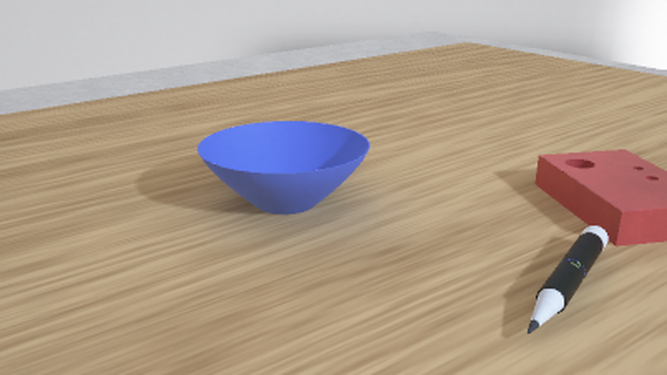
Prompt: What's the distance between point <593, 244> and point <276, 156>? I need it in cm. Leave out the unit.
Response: 23.1

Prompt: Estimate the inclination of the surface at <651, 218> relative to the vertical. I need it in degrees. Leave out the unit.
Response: 2

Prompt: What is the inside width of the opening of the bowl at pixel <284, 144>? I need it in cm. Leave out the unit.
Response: 11.3

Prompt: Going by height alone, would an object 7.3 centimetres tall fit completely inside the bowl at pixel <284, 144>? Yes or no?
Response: no

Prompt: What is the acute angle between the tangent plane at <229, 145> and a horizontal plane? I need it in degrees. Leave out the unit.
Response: 54

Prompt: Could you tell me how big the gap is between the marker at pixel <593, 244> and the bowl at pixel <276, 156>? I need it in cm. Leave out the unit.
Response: 13.7

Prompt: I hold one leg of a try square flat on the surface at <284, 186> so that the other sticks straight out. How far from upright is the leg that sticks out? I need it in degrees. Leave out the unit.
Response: 53

